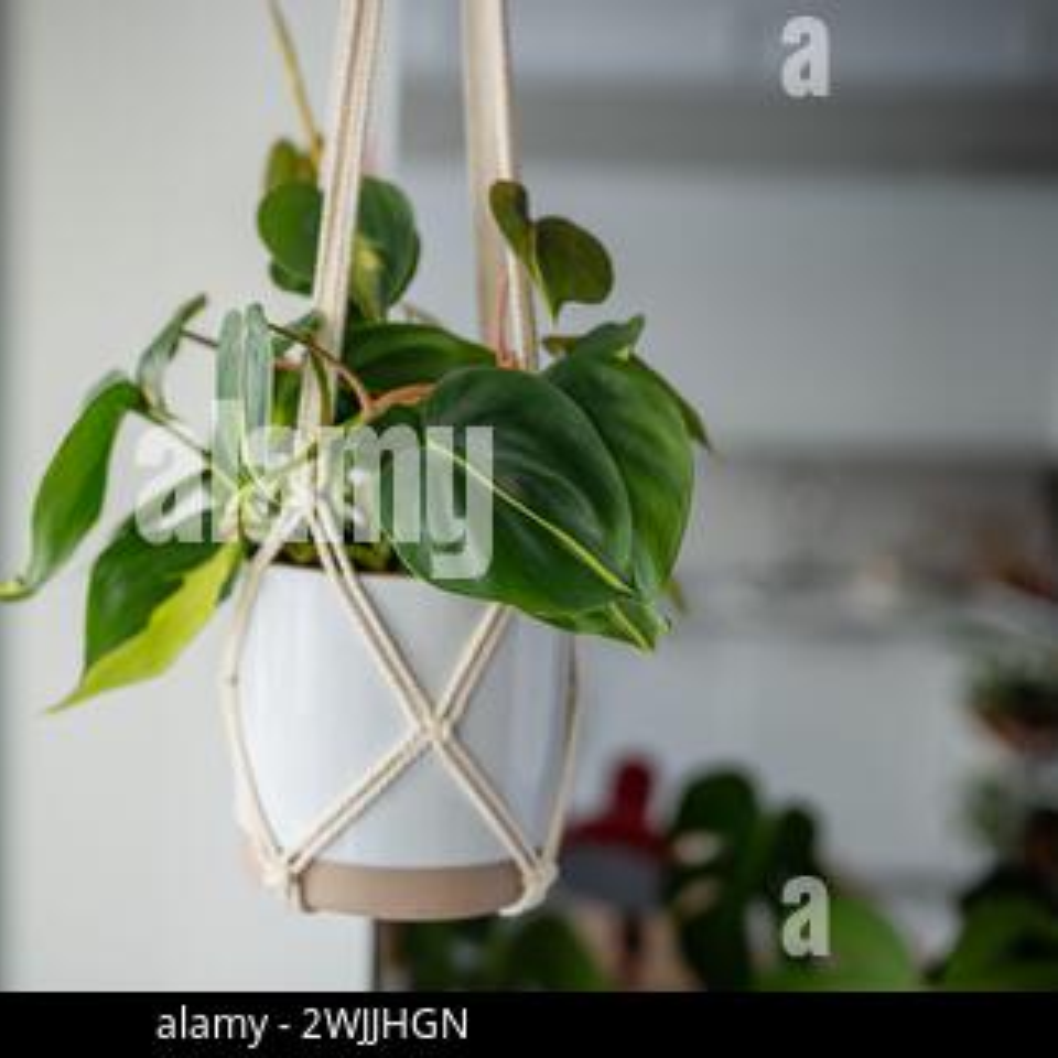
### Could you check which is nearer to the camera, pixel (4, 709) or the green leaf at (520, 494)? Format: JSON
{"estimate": "green leaf at (520, 494)"}

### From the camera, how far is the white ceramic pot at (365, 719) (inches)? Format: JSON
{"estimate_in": 31.5}

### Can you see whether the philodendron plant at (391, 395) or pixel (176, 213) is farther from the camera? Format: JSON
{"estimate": "pixel (176, 213)"}

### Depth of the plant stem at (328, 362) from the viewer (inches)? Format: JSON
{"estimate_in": 30.8}

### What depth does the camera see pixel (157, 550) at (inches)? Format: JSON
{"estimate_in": 32.9}

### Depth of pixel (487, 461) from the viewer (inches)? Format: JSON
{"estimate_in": 29.1}

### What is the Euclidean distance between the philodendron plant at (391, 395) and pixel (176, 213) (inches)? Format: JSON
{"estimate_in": 12.0}

